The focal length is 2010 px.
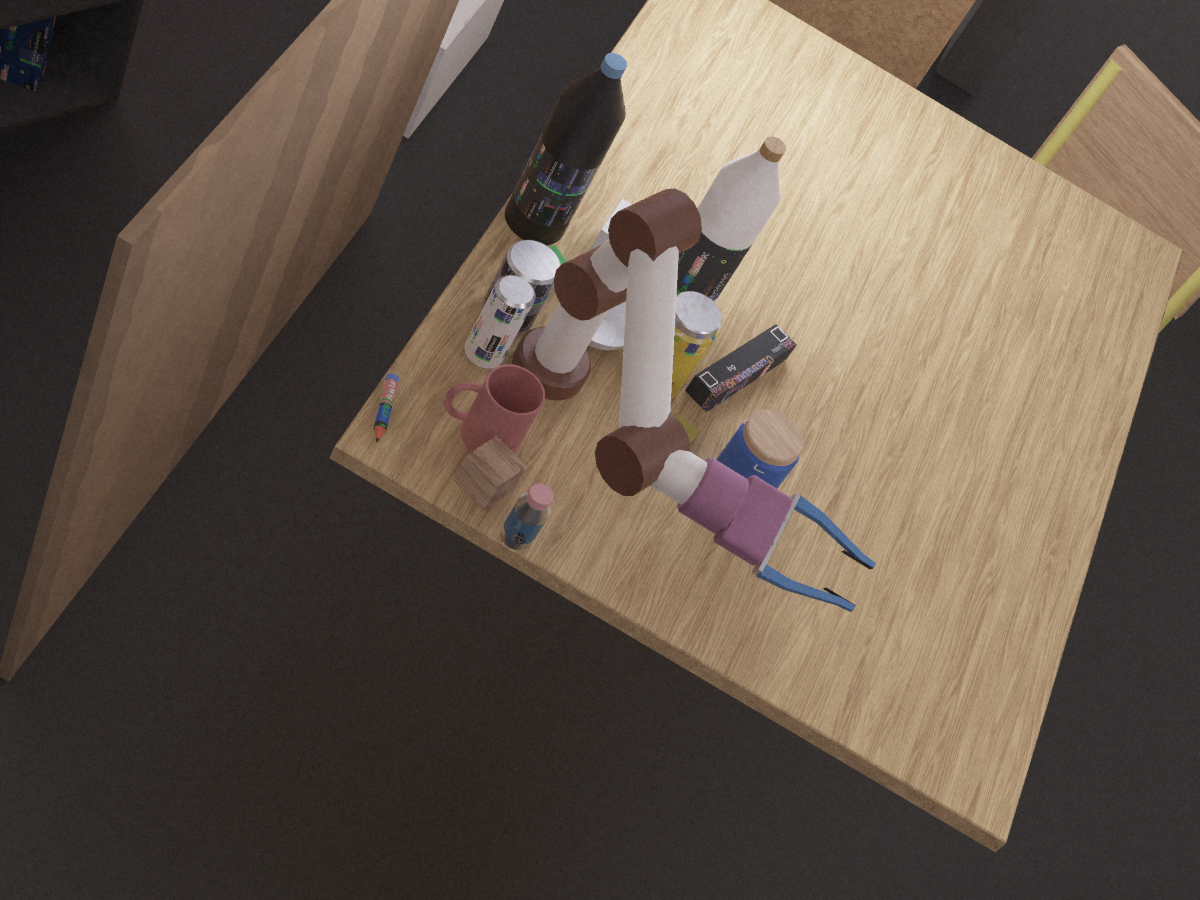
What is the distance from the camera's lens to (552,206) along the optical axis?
8.803 feet

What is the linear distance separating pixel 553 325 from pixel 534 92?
1.880 metres

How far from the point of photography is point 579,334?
8.251ft

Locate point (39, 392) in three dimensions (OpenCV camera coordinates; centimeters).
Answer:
(-95.4, -9.8, 341.7)

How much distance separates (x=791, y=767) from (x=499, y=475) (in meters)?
1.319

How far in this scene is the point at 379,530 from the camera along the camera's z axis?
350.8 cm

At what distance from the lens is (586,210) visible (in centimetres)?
281.7

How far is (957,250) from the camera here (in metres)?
3.061

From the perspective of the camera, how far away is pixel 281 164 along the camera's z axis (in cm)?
284.9

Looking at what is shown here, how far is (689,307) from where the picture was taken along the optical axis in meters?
2.565

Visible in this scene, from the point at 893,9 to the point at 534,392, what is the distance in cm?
179.3

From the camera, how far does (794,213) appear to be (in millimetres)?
2974

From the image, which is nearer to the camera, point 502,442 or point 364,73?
point 502,442

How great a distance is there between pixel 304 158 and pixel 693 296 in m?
0.729

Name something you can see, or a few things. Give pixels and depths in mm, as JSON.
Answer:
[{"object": "marker", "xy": [385, 405], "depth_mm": 2468}, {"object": "bottle", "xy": [732, 219], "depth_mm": 2605}]

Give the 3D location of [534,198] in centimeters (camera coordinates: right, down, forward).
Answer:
(-8.8, -33.6, 268.3)

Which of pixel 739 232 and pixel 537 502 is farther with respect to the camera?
pixel 739 232

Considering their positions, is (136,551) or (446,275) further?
(446,275)
